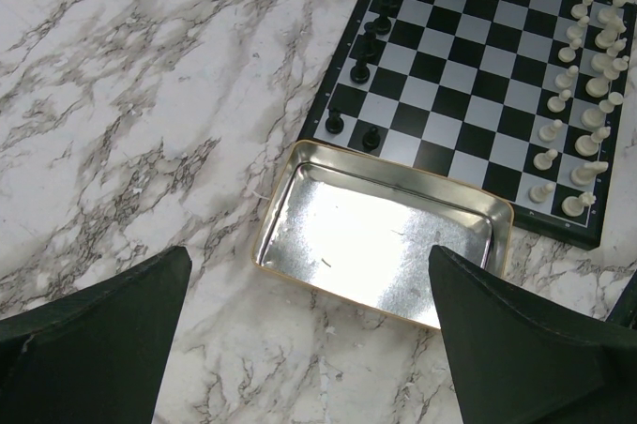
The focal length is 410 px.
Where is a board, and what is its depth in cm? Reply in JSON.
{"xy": [465, 65], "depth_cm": 40.6}
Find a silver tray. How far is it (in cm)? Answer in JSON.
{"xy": [360, 213], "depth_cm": 37.2}
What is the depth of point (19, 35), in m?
0.44
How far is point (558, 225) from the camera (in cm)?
35.5
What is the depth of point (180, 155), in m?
0.40
